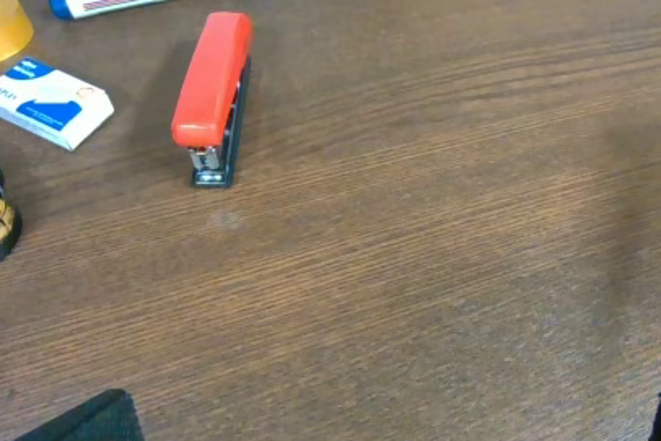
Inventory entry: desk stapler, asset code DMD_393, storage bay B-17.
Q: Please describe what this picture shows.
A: The picture shows a brown wood-grained surface with a red stapler, a small blue-and-white box and a few partly visible objects near its edges.
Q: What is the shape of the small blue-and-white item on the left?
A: A flat rectangular box
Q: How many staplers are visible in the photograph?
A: There is one stapler.
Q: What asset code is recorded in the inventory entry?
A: DMD_393
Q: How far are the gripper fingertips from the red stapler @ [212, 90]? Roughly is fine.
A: Around 7 inches to the red stapler @ [212, 90].
